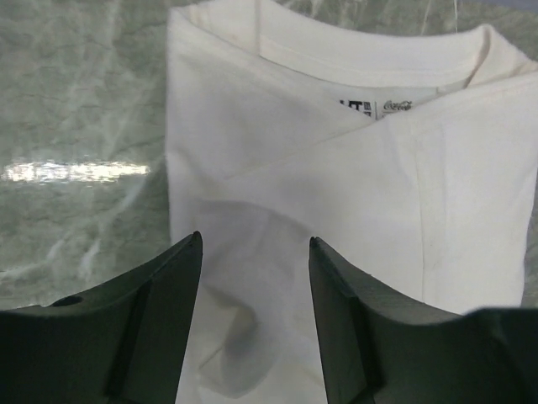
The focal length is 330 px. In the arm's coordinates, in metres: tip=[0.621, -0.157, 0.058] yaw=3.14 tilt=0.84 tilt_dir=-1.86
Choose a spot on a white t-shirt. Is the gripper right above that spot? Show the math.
White t-shirt: at (389, 147)
Spot straight below the gripper: (238, 230)
Error right in the picture ≈ 0.092 m
Error up in the picture ≈ 0.048 m
Picture right, in the arm's axes = (cos(yaw), sin(yaw)) = (cos(3.14), sin(3.14)) = (-1.000, 0.002)
Picture up, in the arm's axes = (-sin(yaw), cos(yaw)) = (-0.002, -1.000)
Move = error right * picture right + error up * picture up = 0.092 * (-1.000, 0.002) + 0.048 * (-0.002, -1.000) = (-0.092, -0.048) m
New position = tip + move = (0.621, -0.157) + (-0.092, -0.048) = (0.529, -0.205) m
Length of the move = sqrt((-0.092)^2 + (-0.048)^2) = 0.104 m
Lined up (within 0.02 m)? 0.104 >= 0.02, so no
